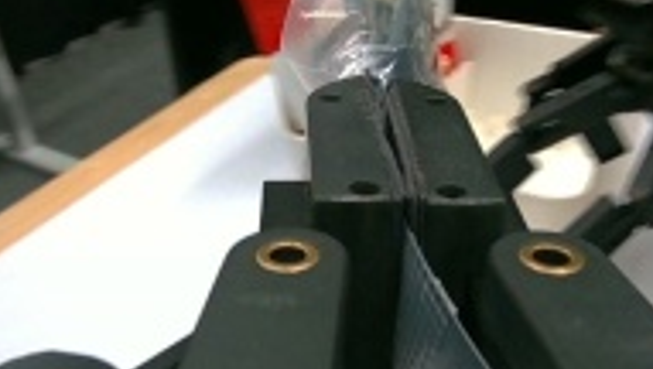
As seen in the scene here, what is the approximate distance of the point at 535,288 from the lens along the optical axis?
73mm

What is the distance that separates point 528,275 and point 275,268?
0.026 meters

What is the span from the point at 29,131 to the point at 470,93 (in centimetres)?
164.5

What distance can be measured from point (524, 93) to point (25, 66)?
2431mm

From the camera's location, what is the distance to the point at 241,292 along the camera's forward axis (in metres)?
0.072

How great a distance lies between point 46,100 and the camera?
7.564 ft

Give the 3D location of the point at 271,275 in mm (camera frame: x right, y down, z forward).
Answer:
(-5, 9, 75)

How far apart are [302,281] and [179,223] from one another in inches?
18.54

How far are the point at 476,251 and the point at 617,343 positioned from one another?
2.5 cm

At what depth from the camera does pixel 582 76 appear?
35.4 cm

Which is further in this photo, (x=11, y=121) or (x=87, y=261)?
(x=11, y=121)

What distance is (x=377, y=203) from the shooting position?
0.087m

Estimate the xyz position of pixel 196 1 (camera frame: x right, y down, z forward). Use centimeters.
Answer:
(-27.6, -38.9, 157.6)

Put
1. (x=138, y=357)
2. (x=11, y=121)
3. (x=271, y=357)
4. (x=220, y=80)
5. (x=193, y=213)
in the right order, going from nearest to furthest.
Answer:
(x=271, y=357) → (x=138, y=357) → (x=193, y=213) → (x=220, y=80) → (x=11, y=121)

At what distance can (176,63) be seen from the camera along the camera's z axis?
1.672m

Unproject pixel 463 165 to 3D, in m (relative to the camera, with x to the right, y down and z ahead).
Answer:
(0.017, -0.002, 0.094)

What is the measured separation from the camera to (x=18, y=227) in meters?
0.564

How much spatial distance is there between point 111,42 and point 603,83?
99.69 inches

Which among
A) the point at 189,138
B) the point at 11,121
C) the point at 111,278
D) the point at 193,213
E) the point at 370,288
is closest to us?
the point at 370,288

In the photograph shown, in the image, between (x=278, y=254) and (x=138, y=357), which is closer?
(x=278, y=254)

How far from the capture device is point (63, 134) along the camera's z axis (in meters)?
2.089

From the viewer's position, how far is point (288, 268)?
0.248ft

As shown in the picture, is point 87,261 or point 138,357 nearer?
point 138,357
